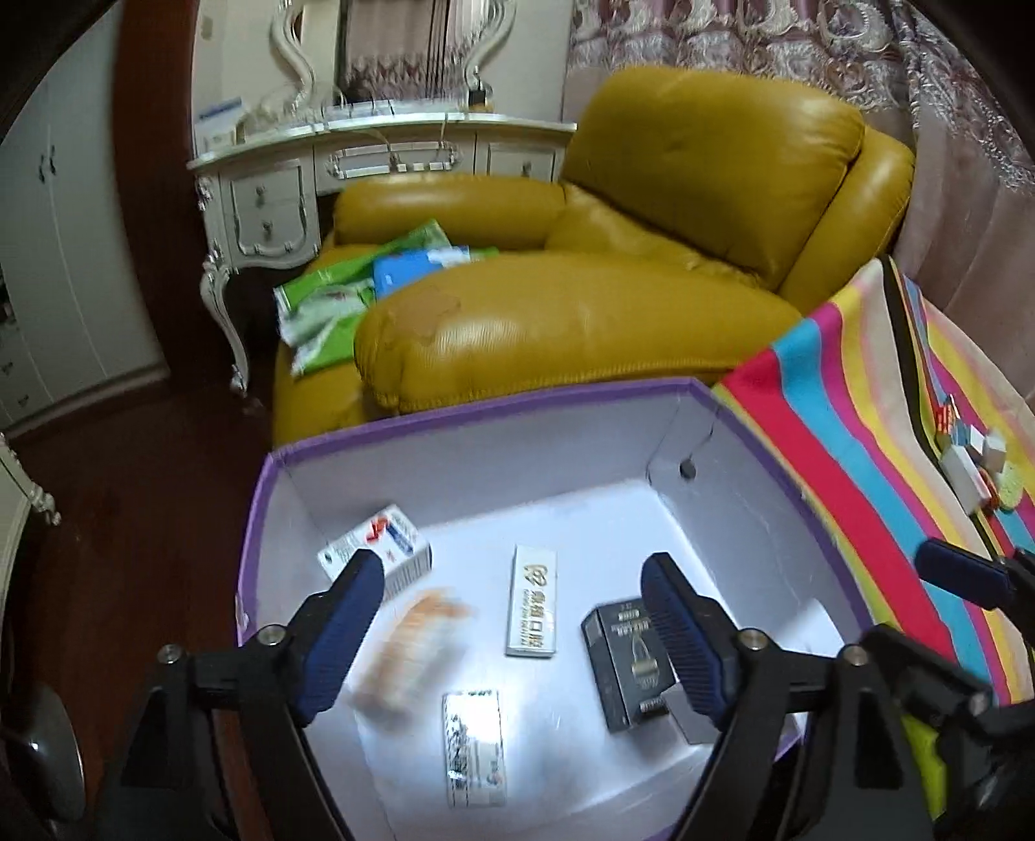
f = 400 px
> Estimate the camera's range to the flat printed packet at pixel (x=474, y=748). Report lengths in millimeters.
179 millimeters
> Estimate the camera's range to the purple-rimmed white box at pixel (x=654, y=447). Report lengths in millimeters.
329 millimeters
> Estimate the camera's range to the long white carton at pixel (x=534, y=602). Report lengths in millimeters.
255 millimeters
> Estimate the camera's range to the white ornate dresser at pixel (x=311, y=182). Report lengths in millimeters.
792 millimeters
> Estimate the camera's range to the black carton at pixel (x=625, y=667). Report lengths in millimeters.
205 millimeters
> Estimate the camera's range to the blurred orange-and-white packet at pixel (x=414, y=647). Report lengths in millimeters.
216 millimeters
